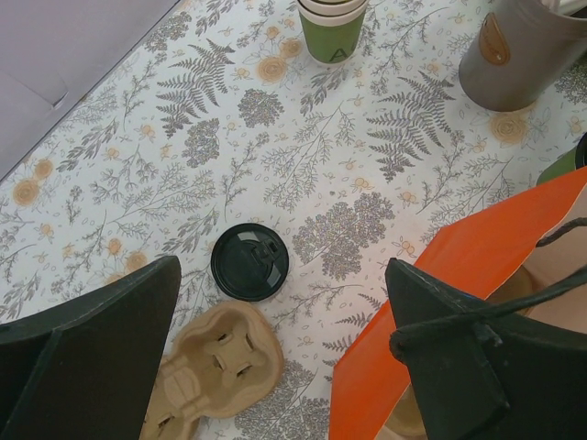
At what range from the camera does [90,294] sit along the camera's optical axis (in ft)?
0.33

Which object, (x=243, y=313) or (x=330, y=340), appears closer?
(x=243, y=313)

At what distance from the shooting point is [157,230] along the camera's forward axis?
0.47 m

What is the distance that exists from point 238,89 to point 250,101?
0.087ft

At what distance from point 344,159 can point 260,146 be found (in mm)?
112

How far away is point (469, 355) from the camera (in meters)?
0.08

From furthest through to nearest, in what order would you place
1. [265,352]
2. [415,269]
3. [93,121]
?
[93,121], [265,352], [415,269]

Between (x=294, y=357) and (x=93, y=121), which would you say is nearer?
(x=294, y=357)

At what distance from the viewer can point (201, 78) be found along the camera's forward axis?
1.660 ft

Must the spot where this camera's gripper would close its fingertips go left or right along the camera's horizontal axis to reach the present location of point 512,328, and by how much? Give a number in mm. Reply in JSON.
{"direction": "right", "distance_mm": 50}

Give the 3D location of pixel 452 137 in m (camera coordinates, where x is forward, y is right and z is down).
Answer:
(0.449, 0.209, -0.107)

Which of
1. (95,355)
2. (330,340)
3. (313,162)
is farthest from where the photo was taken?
(313,162)

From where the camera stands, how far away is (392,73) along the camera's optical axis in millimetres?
474

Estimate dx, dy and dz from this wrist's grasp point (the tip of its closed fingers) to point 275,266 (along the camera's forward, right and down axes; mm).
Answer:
(283, -11, 33)

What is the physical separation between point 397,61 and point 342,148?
0.14 m

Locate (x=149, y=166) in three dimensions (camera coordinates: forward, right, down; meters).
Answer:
(0.491, -0.186, -0.078)

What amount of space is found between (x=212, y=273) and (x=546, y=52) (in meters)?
0.41

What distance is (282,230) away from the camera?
0.45 m

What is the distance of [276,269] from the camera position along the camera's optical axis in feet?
1.42

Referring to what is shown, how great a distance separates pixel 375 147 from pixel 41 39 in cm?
44.4

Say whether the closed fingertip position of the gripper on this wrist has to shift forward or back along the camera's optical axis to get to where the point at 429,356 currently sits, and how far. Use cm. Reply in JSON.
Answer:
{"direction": "back", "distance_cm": 4.3}

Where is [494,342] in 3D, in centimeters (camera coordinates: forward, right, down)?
(7.4, 4.3, 2.5)

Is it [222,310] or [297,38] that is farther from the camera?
[297,38]

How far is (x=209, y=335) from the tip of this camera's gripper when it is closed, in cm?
27.9

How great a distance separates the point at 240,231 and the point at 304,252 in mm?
83

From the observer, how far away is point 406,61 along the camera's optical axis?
1.557 feet

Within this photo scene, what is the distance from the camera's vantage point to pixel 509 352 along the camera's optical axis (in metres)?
0.07
